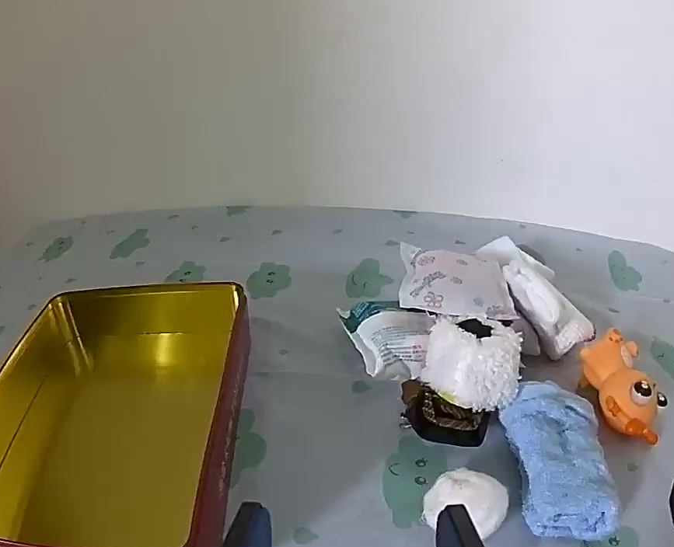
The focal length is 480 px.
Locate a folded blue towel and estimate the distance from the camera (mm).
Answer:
[560,465], 245 mm

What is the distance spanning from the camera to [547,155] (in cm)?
51.5

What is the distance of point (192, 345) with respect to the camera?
387 millimetres

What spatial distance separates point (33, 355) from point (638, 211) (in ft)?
2.167

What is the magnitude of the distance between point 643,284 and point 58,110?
81.0 centimetres

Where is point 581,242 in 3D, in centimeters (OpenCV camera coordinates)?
(30.2, -5.2, 54.7)

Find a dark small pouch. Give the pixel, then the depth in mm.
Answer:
(446, 422), 278 mm

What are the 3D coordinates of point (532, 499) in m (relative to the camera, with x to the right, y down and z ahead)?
(0.109, 0.121, 0.227)

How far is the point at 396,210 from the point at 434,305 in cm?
27.9

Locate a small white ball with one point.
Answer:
(467, 499)

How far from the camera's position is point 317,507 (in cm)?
25.8

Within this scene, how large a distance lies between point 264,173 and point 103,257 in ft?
0.745

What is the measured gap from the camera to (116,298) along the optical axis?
37.5cm

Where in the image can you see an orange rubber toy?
(629, 395)

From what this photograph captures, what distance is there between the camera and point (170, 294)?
1.232ft

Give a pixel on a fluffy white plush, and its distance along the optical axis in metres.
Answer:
[473, 367], 0.284 metres

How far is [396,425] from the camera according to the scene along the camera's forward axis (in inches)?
12.33

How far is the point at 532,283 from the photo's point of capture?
13.55 inches

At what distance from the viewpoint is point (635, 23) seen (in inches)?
16.23

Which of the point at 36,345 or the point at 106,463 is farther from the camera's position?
the point at 36,345

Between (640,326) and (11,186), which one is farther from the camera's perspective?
(11,186)
